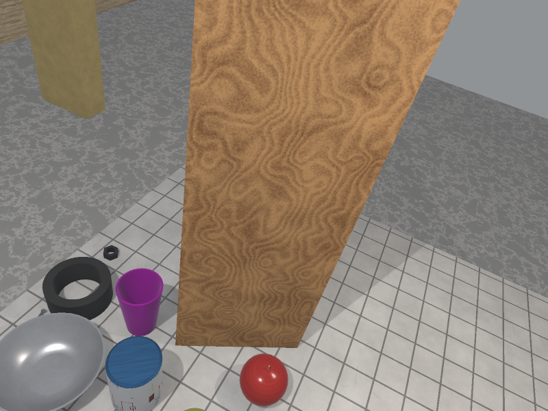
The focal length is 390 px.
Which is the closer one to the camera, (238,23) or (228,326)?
(238,23)

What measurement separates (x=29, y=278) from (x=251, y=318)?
1.446m

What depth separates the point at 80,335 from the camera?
0.636 metres

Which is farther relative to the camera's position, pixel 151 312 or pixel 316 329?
pixel 316 329

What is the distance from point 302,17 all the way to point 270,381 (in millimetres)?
499

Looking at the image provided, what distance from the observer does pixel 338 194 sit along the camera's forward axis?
1.536 ft

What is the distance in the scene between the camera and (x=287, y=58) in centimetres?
35.2

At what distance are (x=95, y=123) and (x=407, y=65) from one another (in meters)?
2.589

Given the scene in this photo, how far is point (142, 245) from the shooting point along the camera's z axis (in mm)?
821

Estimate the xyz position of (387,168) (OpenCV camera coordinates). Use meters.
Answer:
(0.822, -0.266, 2.858)

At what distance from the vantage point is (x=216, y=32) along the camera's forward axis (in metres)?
0.332

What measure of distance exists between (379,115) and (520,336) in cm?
70.9

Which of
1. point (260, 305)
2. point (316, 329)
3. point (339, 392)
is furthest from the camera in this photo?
point (316, 329)

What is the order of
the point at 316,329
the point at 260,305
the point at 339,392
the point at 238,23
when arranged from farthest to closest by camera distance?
1. the point at 316,329
2. the point at 339,392
3. the point at 260,305
4. the point at 238,23

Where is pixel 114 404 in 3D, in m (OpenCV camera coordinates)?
(-0.232, 0.288, 0.571)

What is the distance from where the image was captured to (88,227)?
6.353ft

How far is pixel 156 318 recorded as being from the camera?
670 millimetres

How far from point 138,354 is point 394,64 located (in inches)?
19.04

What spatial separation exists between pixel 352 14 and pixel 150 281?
516mm

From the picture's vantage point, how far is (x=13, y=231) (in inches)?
72.04

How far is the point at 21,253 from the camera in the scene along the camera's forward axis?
69.11 inches

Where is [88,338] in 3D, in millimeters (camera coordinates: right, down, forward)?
(-297, 212, 631)
